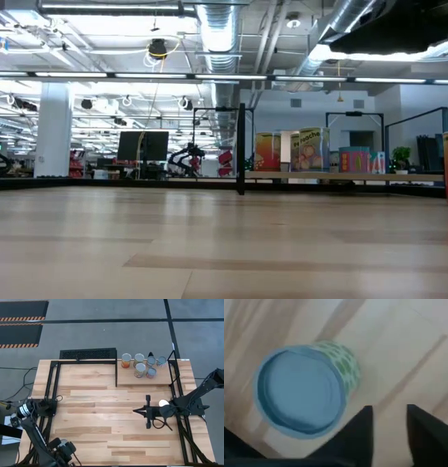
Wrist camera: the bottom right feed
The sideways correction needed to align the end effector with the green-labelled can at pixel (305,390) is 5 cm left.
Projected onto the approach axis, the distance from the fingertips to the green-labelled can at pixel (305,390) comes to 4 cm.
